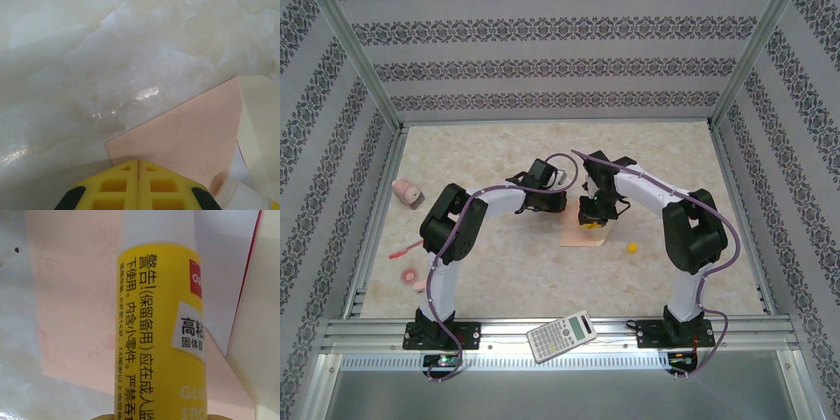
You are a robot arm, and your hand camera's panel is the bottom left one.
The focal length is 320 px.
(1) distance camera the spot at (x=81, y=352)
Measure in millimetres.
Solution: The camera is 158 mm from the spot at (x=81, y=352).
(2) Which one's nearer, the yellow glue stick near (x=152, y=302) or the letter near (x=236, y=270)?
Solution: Should be the yellow glue stick.
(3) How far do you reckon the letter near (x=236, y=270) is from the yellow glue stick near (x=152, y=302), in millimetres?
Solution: It comes to 47 mm.
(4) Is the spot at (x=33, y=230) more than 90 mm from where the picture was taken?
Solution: yes
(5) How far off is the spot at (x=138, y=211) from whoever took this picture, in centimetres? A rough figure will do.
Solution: About 9 cm from the camera.
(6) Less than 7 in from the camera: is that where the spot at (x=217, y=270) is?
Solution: yes
